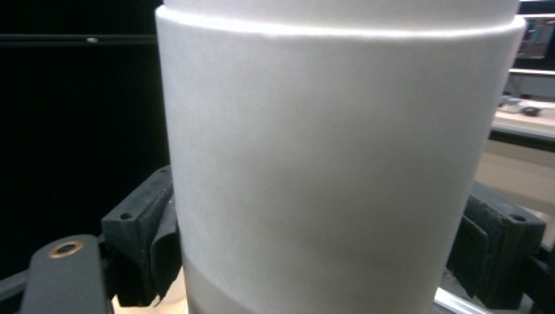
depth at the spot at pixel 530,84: 173.3 centimetres.
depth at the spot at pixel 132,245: 6.6 centimetres.
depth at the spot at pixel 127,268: 6.8 centimetres.
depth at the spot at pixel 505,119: 126.4 centimetres.
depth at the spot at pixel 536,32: 152.3 centimetres.
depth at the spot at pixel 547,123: 120.9 centimetres.
